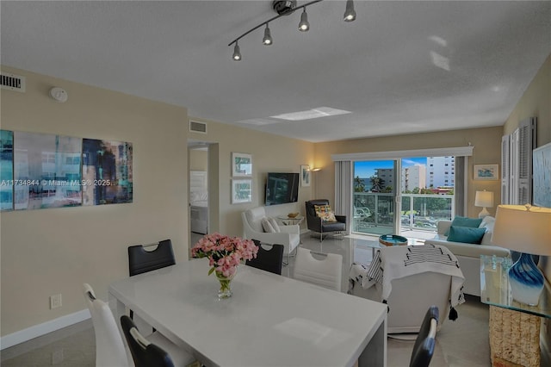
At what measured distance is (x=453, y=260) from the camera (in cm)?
240

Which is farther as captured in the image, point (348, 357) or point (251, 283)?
point (251, 283)

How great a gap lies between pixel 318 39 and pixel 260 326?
1948 millimetres

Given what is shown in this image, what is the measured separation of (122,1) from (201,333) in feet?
6.19

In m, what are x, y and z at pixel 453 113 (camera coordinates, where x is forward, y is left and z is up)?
(4.20, -2.81, 1.11)

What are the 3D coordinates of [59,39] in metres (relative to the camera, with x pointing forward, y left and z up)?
(1.98, 1.61, 1.08)

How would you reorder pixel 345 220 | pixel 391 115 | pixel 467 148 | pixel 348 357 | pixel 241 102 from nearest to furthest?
pixel 348 357
pixel 241 102
pixel 391 115
pixel 467 148
pixel 345 220

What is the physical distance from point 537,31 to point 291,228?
4.28 metres

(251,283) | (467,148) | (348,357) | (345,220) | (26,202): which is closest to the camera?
(348,357)

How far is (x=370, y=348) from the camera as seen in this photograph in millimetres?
1574

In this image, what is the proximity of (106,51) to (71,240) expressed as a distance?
196 centimetres

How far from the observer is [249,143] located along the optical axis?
551 centimetres

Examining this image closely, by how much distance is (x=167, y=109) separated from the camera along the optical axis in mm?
3662

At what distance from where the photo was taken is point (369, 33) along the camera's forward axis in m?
1.89

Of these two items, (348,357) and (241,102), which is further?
(241,102)

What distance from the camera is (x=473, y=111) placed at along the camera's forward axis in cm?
407

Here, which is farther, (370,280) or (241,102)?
(241,102)

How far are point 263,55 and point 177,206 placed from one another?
246cm

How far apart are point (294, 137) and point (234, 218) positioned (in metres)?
2.70

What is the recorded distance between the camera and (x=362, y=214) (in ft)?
23.5

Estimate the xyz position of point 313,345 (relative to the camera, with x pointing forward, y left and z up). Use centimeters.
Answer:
(117, -17, -71)

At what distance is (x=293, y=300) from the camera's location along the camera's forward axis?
1608 mm

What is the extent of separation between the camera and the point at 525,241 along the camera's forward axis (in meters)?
1.72
